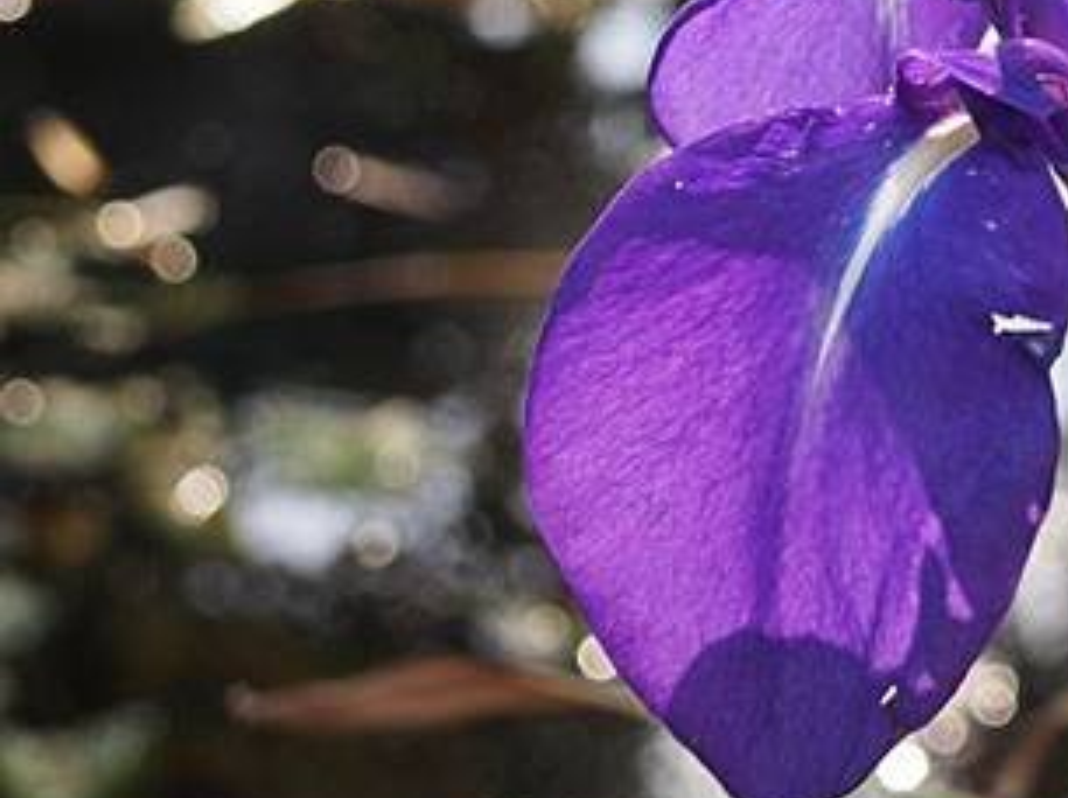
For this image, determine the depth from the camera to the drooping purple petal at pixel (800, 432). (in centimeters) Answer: Seen from the camera, the drooping purple petal at pixel (800, 432) lies at a depth of 32.0 centimeters.
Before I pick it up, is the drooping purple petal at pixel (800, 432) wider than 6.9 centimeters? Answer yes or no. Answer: no
